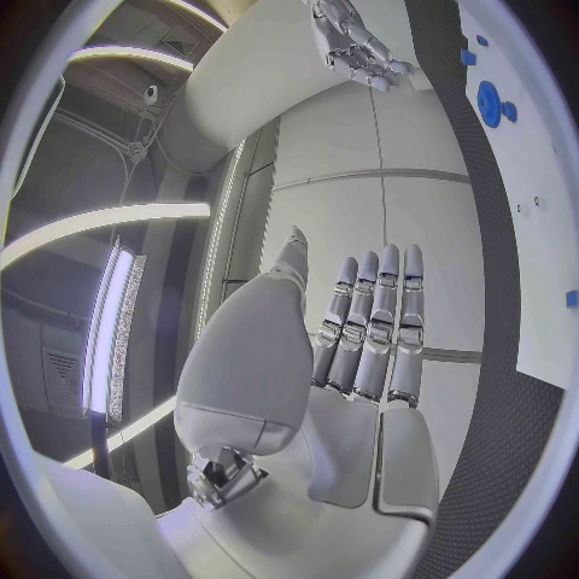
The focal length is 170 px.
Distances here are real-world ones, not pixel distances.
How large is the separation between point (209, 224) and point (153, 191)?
75.8cm

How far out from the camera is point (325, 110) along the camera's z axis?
1.044 m

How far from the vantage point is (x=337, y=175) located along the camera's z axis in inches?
37.43

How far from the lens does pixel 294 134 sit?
3.933ft

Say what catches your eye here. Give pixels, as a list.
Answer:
- gear (489, 101)

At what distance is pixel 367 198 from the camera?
33.14 inches

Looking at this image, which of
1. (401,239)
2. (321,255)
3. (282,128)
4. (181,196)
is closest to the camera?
(401,239)

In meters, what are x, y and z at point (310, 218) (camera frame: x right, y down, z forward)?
(0.123, -0.393, 1.038)

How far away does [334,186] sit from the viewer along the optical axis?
37.83 inches

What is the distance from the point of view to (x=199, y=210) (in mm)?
1406

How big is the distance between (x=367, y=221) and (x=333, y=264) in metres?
0.283

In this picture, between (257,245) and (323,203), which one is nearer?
(323,203)

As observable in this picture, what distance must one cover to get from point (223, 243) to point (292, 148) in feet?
3.604

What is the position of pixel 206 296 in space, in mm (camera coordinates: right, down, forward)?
(-874, 26, 1549)

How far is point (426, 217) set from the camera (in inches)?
26.05

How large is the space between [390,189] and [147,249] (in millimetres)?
2147

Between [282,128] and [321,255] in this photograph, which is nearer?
[321,255]

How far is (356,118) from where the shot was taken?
0.889 m
